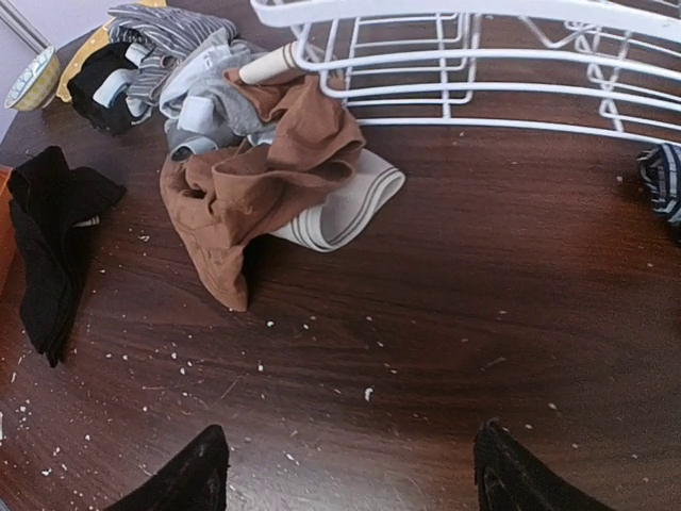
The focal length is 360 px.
To put the tan cloth @ column 230, row 196 at the light grey garment @ column 199, row 100, which way in the frame must it move? Pick up or down.
A. down B. up
B
Is the light grey garment @ column 199, row 100 to the right or left of the gripper in the image?
A. right B. left
B
Please indicate whether the robot's gripper is to the left or right of the tan cloth @ column 230, row 196 in the image.
A. left B. right
B
In the direction the gripper is pointing, would moving 0.055 m leave the fingertips short of the tan cloth @ column 230, row 196?
A. No B. Yes
B
